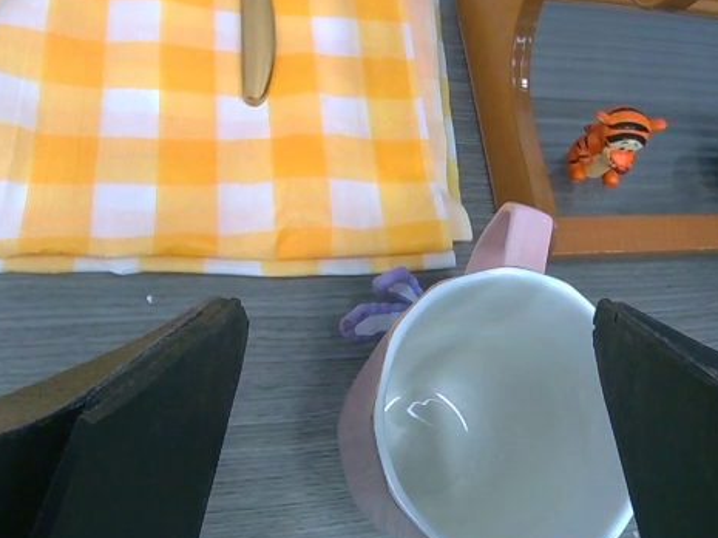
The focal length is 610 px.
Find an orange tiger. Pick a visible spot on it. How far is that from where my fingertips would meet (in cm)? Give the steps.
Where the fingertips would meet: at (418, 316), depth ≈ 14.9 cm
Orange tiger: at (604, 152), depth ≈ 29.2 cm
Forward = object depth − fingertip depth = 29.2 − 14.9 = 14.3 cm
Right of the fingertips ≈ 8.6 cm
Down from the fingertips ≈ -6.1 cm
Distance = √(forward² + right² + down²) = √(14.3² + 8.6² + (-6.1)²) = 17.8 cm
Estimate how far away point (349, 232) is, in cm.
27.7
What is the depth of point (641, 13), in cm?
39.7
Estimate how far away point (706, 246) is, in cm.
32.0
